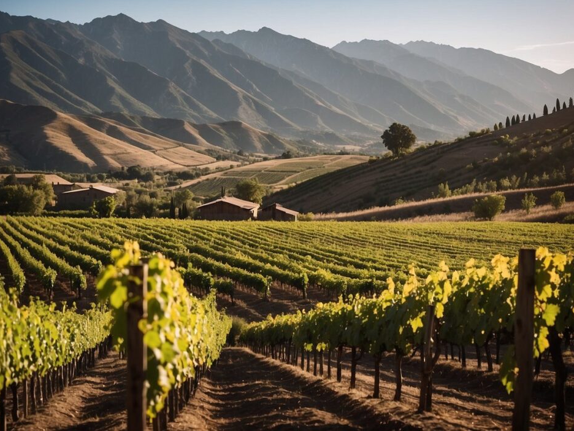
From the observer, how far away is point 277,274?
3556 centimetres

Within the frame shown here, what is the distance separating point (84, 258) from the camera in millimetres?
37644

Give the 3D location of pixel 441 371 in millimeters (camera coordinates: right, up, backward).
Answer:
(4523, -4580, -17142)

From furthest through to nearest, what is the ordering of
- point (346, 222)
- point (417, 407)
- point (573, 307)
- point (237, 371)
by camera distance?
point (346, 222)
point (237, 371)
point (417, 407)
point (573, 307)

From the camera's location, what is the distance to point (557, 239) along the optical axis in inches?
1675

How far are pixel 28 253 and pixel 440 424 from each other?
3616 centimetres

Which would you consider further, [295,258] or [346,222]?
[346,222]

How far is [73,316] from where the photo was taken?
54.6 ft

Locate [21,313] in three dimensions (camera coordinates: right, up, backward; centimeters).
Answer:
(-469, -173, -1024)

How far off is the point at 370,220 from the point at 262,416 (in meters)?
61.0

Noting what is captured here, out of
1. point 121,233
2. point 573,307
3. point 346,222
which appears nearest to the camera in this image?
point 573,307

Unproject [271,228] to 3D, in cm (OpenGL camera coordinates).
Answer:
(-147, -130, -5708)

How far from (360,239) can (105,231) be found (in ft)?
74.9

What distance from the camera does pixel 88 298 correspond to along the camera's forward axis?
1401 inches

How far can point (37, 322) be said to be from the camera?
427 inches

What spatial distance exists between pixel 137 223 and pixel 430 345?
5175 centimetres

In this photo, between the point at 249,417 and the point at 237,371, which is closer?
the point at 249,417

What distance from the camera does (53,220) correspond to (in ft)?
195

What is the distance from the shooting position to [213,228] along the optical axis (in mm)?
55148

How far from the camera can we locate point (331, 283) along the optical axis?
32590mm

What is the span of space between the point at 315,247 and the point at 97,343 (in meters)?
26.9

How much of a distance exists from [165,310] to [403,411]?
5.62 metres

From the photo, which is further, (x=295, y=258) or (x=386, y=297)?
(x=295, y=258)
